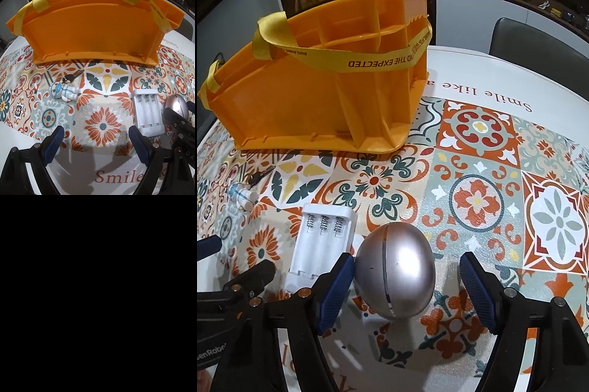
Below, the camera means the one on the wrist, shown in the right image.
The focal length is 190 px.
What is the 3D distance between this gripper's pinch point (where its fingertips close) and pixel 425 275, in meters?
0.028

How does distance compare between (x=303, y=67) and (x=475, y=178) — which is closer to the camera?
(x=303, y=67)

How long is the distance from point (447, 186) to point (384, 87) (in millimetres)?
100

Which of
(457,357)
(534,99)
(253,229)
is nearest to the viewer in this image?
(457,357)

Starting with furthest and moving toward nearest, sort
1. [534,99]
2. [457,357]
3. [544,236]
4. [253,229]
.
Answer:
[534,99]
[253,229]
[544,236]
[457,357]

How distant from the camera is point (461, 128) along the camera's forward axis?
0.632 ft

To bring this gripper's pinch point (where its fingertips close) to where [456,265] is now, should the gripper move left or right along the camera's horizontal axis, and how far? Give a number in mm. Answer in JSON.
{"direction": "right", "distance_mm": 36}

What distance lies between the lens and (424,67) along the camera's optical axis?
0.216 m

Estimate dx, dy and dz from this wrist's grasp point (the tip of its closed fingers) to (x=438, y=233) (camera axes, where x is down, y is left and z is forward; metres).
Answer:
(-0.016, -0.024, 0.012)

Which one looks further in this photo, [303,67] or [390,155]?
[390,155]

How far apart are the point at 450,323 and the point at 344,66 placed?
0.187 meters

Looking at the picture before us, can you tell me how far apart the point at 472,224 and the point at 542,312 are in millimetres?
92

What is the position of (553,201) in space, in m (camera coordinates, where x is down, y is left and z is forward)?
(0.003, -0.162, 0.136)

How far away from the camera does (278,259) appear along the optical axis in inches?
5.58

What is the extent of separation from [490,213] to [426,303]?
3.57 inches

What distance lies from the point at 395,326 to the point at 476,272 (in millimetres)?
70

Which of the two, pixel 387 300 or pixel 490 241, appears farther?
pixel 490 241

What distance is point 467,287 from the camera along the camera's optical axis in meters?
0.095

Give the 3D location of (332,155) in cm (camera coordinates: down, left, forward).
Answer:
(-4.4, 6.6, 19.2)

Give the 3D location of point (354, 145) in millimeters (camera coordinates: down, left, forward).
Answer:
(-49, 37, 171)

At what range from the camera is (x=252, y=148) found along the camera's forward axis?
8.30 inches

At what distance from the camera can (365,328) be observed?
0.109 metres

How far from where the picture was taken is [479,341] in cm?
9.2

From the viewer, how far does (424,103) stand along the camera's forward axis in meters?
0.223

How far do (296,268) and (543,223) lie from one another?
21.9 centimetres

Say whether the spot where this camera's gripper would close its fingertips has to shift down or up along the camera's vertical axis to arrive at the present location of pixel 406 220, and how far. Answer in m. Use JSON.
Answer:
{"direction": "up", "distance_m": 0.025}

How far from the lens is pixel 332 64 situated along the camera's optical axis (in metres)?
0.091
